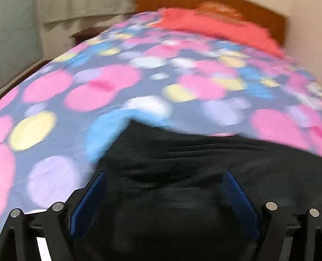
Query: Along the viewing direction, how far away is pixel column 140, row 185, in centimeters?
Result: It's roughly 18.1 centimeters from the lens.
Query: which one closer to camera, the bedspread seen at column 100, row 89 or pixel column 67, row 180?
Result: It's pixel column 67, row 180.
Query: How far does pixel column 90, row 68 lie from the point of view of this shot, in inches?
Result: Maybe 17.9 inches.
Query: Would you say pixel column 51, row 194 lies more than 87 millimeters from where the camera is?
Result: yes
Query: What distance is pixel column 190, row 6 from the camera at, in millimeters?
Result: Approximately 1202 millimeters.
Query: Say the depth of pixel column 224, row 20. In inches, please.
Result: It's about 37.0 inches away.
